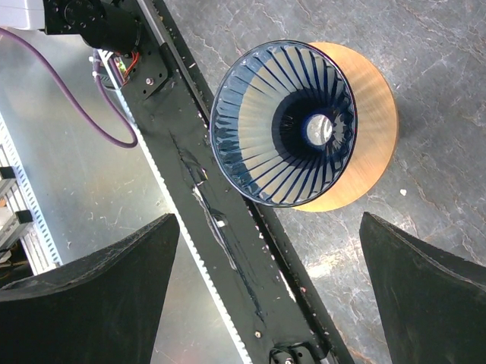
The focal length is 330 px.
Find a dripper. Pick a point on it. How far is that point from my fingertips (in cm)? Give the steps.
Where the fingertips would meet: pixel (268, 221), depth ≈ 14.9 cm
Dripper: pixel (256, 144), depth ≈ 24.0 cm
Ahead = object depth - fingertip depth = 24.0 - 14.9 = 9.1 cm
Right of the fingertips ≈ -1.0 cm
Down from the fingertips ≈ -4.6 cm
Total distance = √(ahead² + right² + down²) = √(9.1² + (-1.0)² + (-4.6)²) = 10.2 cm
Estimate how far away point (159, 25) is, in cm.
48.2
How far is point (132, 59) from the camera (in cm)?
49.8
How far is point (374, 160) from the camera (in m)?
0.217
